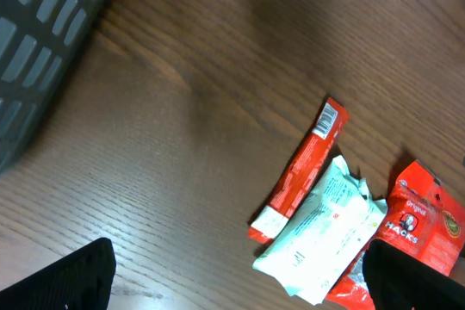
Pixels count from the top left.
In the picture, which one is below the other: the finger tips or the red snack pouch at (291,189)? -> The finger tips
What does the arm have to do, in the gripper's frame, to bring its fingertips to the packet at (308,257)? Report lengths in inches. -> Right 2.6 inches, down 5.0 inches and forward 4.8 inches
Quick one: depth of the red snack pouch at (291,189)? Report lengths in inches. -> Approx. 10.5 inches
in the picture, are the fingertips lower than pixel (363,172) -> Yes
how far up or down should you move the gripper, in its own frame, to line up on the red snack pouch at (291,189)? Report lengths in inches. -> Down 2.9 inches
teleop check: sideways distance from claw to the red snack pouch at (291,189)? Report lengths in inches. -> Right 2.1 inches
